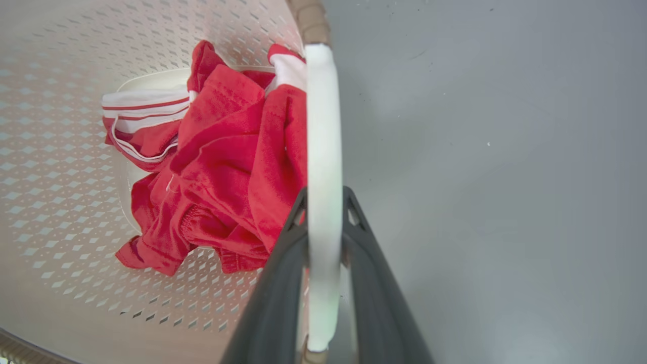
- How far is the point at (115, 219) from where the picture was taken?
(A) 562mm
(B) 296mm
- (B) 296mm
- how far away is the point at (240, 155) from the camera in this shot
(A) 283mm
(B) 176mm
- (B) 176mm
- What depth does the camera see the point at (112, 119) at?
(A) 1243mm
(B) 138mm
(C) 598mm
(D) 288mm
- (D) 288mm
